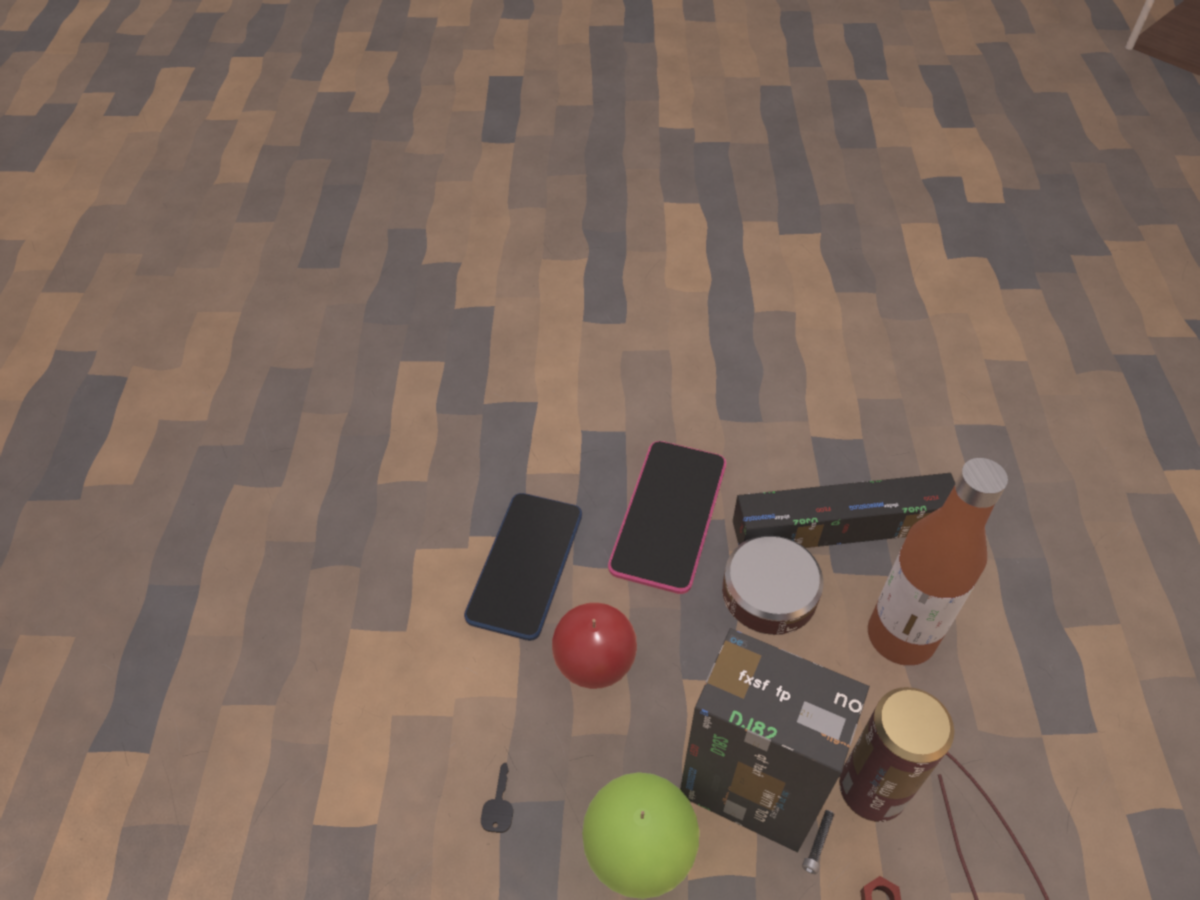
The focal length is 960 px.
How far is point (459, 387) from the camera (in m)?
1.014
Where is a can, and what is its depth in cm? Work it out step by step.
Location: (772, 585)
Opposite edges: (725, 569), (818, 600)
Size in the image = sqrt((818 - 725)**2 + (600 - 569)**2) = 98 px
Actual size ~ 8.2 cm
Distance from the camera = focal length * actual size / size in the image = 960 * 8.2 / 98 = 80.3 cm
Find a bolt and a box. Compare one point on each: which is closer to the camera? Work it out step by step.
Bolt: pixel (818, 844), depth ~ 71.7 cm
Box: pixel (841, 510), depth ~ 86.1 cm
Depths: 71.7 < 86.1
Answer: bolt
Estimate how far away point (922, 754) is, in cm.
63.2
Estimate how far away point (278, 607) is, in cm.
85.3
